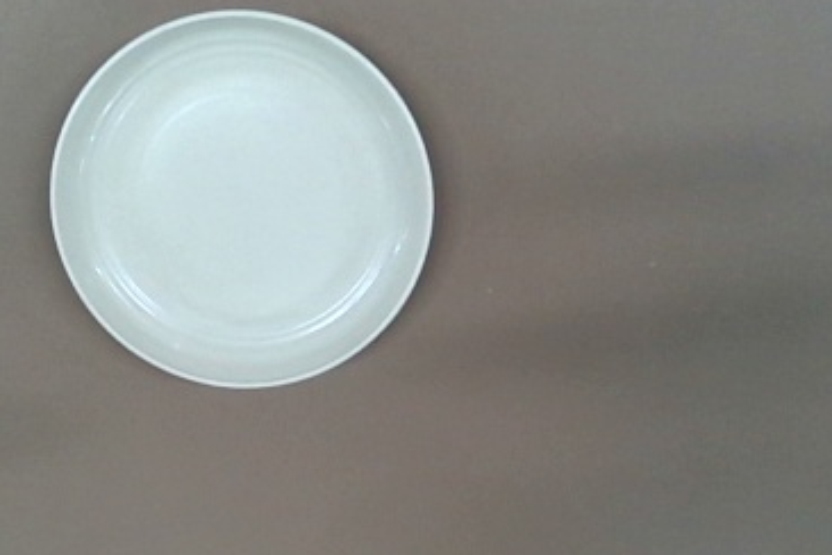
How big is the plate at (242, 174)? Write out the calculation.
Actual span: about 19.8 cm
Opposite edges: (51, 200), (433, 200)
Span in the image = 433 - 51 = 382 px
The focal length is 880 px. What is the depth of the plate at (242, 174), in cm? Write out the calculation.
Depth = focal length * actual span / span in the image = 880 * 19.8 / 382 = 45.6 cm
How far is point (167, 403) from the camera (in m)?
0.517
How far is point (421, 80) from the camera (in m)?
0.459
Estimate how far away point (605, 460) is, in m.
0.534
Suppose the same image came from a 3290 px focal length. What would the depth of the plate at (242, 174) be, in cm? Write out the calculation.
Depth = focal length * actual span / span in the image = 3290 * 19.8 / 382 = 170.5 cm
